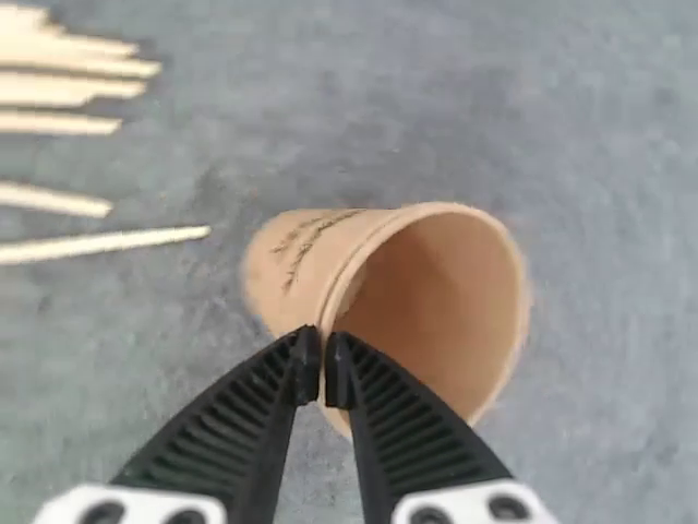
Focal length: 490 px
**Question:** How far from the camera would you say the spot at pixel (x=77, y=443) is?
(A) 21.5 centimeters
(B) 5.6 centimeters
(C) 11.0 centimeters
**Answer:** A

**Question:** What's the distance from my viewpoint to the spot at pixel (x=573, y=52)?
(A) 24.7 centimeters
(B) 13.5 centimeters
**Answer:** A

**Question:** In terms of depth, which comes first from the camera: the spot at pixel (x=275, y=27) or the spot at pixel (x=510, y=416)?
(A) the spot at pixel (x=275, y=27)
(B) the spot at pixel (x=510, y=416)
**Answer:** A

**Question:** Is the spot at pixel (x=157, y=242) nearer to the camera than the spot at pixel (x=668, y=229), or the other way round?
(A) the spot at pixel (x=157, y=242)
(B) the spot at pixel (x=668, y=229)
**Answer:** A

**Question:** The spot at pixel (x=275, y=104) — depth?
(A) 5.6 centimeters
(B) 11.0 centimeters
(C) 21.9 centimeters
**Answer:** C

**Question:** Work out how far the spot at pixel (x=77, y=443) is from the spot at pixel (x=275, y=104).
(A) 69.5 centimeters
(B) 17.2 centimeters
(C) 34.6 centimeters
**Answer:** B

